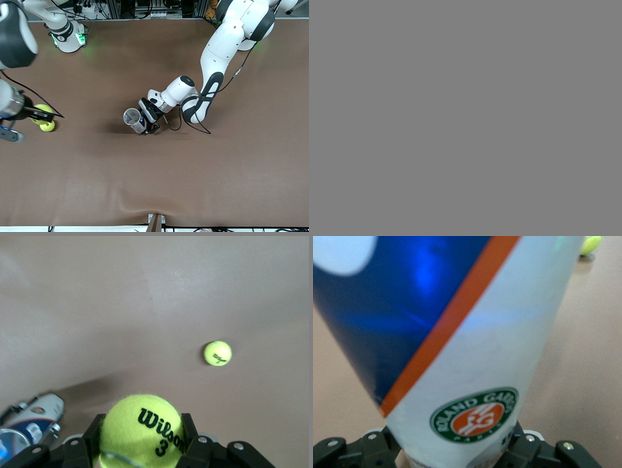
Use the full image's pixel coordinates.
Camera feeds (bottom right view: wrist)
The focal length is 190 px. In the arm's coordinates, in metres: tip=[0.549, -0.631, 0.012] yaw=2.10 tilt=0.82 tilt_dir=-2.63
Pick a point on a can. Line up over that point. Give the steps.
Can: pixel (458, 332)
Going straight down, the gripper lands at: (457, 429)
Error right in the picture ≈ 0.006 m
Error up in the picture ≈ -0.025 m, ignoring height (the point only appears above the landing spot because of the viewpoint)
Picture right, in the arm's axes = (cos(yaw), sin(yaw)) = (cos(2.10), sin(2.10)) = (-0.505, 0.863)
Picture up, in the arm's axes = (-sin(yaw), cos(yaw)) = (-0.863, -0.505)
Move = error right * picture right + error up * picture up = 0.006 * (-0.505, 0.863) + (-0.025) * (-0.863, -0.505) = (0.019, 0.018) m
Goal = tip + move = (0.549, -0.631) + (0.019, 0.018) = (0.568, -0.613) m
Distance to move = sqrt(0.019^2 + 0.018^2) = 0.026 m
Lined up before the move (within 0.02 m)? 0.026 >= 0.02, so no
